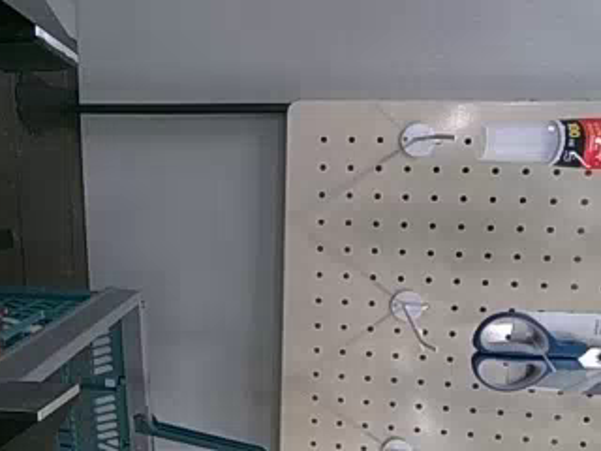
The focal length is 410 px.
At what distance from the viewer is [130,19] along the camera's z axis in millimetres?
461

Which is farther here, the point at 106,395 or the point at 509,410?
the point at 509,410

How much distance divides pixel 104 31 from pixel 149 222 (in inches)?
9.07

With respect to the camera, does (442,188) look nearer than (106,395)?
No

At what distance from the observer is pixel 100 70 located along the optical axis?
472 millimetres

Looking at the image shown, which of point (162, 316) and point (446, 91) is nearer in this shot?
point (446, 91)

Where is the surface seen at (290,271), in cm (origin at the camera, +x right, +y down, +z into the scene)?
(-1.2, 5.1, 45.0)

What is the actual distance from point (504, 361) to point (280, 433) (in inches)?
10.41

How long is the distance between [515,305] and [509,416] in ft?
0.41

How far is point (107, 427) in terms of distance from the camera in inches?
14.19

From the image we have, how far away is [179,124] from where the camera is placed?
471mm

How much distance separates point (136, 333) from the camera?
341 millimetres

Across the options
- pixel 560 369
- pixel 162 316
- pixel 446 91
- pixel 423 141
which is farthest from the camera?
pixel 162 316

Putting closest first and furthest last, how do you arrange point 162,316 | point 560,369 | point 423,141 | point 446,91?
point 560,369
point 423,141
point 446,91
point 162,316

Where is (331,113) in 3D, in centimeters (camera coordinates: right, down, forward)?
(3.1, -11.6, 42.5)

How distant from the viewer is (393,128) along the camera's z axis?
0.42 m

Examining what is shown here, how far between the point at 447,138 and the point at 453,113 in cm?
2.5

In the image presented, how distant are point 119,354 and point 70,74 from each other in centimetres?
33.1

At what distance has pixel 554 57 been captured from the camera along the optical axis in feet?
1.43

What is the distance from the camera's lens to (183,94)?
0.47m

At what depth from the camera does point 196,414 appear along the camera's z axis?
0.52 m

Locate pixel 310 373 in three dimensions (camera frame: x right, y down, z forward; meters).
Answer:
(0.011, 0.168, 0.462)

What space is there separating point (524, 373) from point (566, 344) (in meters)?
0.04
